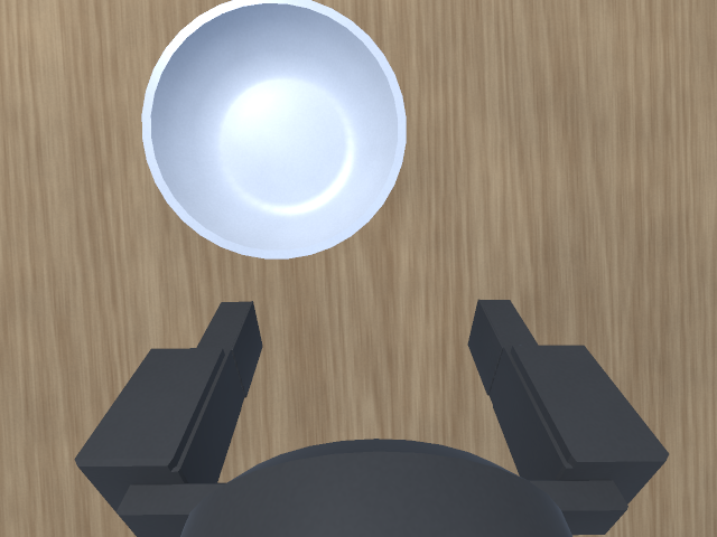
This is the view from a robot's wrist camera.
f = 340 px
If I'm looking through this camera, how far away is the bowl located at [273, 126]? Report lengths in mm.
Approximately 130 millimetres
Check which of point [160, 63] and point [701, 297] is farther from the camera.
Point [701, 297]
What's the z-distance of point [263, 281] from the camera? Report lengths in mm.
Approximately 135 millimetres
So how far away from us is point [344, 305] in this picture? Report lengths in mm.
Approximately 137 millimetres
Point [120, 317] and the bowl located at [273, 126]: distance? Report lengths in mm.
Approximately 96 millimetres
